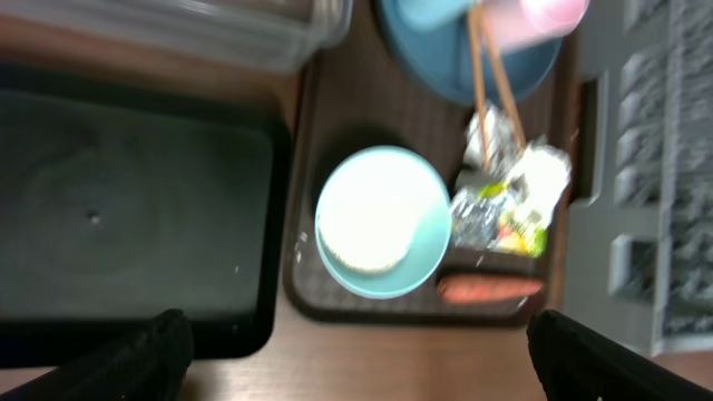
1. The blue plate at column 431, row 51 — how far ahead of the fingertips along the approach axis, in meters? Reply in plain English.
Measured along the approach axis, the fingertips are short of the blue plate at column 431, row 51 by 0.317 meters.
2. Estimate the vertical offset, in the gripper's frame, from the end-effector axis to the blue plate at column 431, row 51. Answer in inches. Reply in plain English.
In the gripper's frame, the vertical correction needed to align with the blue plate at column 431, row 51 is 1.9 inches up.
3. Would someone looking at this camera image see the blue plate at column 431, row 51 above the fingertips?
Yes.
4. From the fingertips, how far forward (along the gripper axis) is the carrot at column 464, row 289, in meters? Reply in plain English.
The forward offset of the carrot at column 464, row 289 from the gripper's fingertips along the tool axis is 0.200 meters.
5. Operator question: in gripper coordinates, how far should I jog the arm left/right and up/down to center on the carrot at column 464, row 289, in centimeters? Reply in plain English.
Aligning the claw with the carrot at column 464, row 289 in gripper coordinates takes 9.9 centimeters right and 15.3 centimeters down.
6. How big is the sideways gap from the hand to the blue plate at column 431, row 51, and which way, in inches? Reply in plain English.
The lateral shift required before the jaws line up with the blue plate at column 431, row 51 is 2.8 inches right.
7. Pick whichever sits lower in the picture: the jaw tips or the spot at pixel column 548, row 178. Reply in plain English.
In the picture, the jaw tips appear lower than the spot at pixel column 548, row 178.
